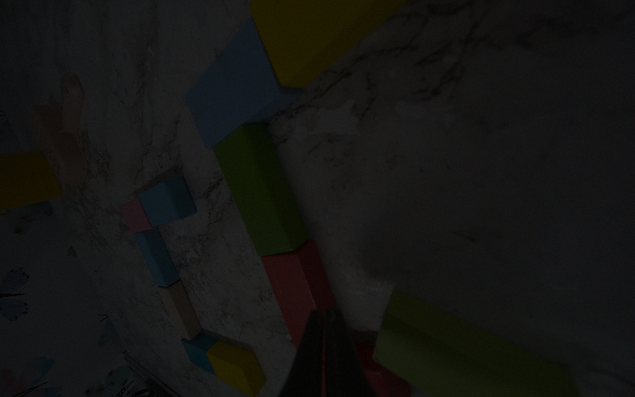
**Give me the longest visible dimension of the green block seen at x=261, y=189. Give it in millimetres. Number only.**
60

